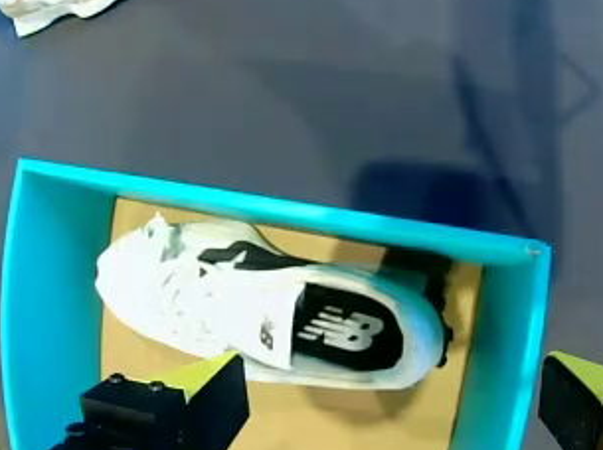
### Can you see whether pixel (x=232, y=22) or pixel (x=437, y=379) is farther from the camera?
pixel (x=232, y=22)

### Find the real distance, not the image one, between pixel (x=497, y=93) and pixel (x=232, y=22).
10.9 inches

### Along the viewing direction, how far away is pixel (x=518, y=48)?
13.0 inches

